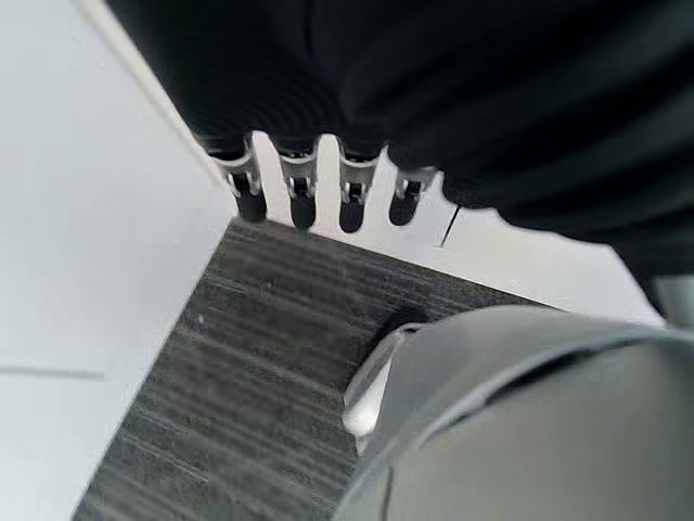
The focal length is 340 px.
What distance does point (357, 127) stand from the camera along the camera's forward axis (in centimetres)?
7.8

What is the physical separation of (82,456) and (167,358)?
0.615 ft

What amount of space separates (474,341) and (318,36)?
0.08 metres

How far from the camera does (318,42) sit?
0.177ft

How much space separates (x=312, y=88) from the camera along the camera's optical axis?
0.215ft

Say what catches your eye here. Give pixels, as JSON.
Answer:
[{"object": "grey striped floor", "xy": [217, 380]}]

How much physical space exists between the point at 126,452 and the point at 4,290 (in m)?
0.36

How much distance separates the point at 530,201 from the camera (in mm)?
65

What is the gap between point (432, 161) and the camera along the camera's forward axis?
6.9 cm

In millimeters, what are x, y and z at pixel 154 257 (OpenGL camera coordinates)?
(-313, 35, -534)

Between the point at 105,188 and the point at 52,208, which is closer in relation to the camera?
the point at 52,208

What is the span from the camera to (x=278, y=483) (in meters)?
0.53

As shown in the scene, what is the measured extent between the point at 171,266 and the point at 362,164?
553 mm

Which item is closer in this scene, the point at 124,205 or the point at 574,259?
the point at 574,259

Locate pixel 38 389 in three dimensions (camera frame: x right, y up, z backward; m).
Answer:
(-0.407, -0.141, -0.435)

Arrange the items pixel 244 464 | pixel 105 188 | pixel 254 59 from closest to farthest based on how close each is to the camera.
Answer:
pixel 254 59 → pixel 105 188 → pixel 244 464

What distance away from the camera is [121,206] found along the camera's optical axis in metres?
0.45

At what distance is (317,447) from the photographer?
53.8 cm
